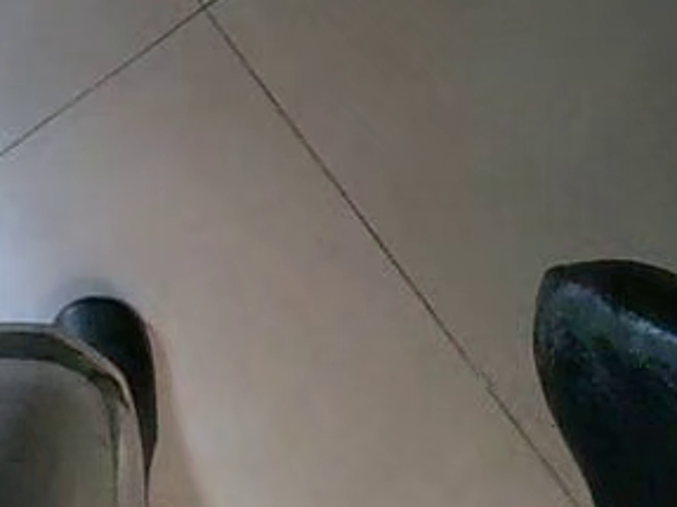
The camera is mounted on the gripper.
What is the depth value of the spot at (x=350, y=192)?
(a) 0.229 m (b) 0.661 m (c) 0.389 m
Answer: (b)
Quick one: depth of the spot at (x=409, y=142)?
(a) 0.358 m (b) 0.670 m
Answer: (b)
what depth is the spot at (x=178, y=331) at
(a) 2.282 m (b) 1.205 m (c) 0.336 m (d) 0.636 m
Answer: (d)
